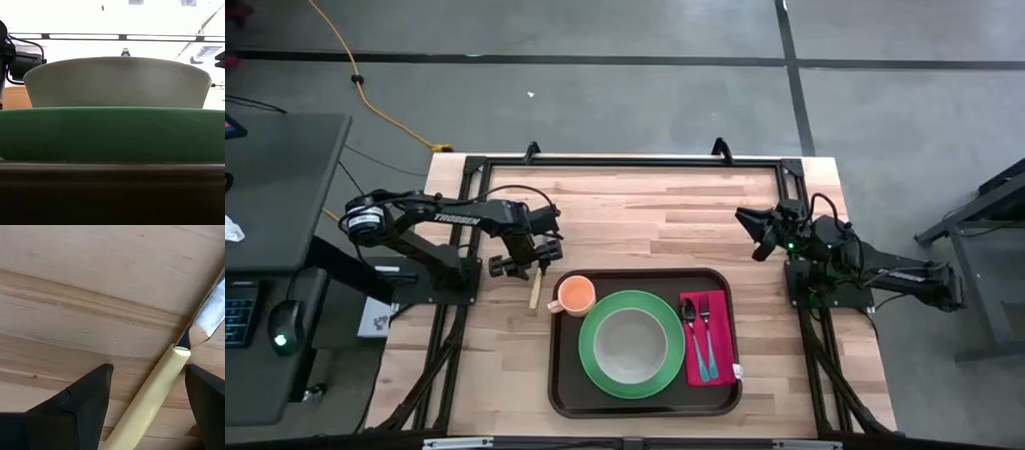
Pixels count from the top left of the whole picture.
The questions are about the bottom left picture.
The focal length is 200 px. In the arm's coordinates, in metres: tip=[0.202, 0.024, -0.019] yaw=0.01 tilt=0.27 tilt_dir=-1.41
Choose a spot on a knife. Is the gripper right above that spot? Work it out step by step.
Knife: at (170, 365)
Where the gripper would land: (149, 374)
Gap right in the image ≈ 0.007 m
Gap up in the image ≈ 0.018 m
Image right, in the arm's axes = (cos(yaw), sin(yaw)) = (cos(0.01), sin(0.01)) = (1.000, 0.010)
Image up, in the arm's axes = (-sin(yaw), cos(yaw)) = (-0.010, 1.000)
Move = gap right × image right + gap up × image up = 0.007 × (1.000, 0.010) + 0.018 × (-0.010, 1.000) = (0.007, 0.018) m
New position = tip + move = (0.202, 0.024) + (0.007, 0.018) = (0.209, 0.042) m
Length of the move = √(0.007² + 0.018²) = 0.019 m
Lined up (within 0.02 m)? 0.019 < 0.02, so yes
